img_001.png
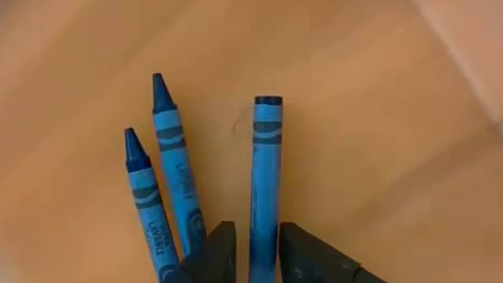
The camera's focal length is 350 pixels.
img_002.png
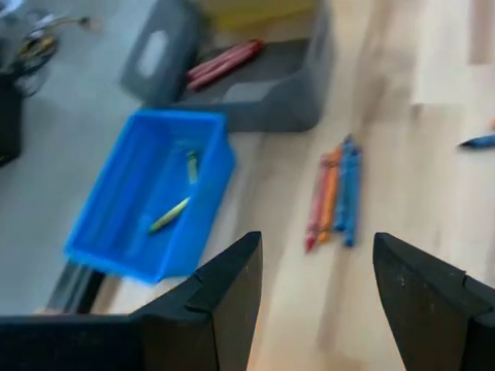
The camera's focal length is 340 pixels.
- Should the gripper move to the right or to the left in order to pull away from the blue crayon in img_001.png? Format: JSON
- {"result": "right"}
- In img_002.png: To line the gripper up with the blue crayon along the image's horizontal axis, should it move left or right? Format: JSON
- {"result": "right"}
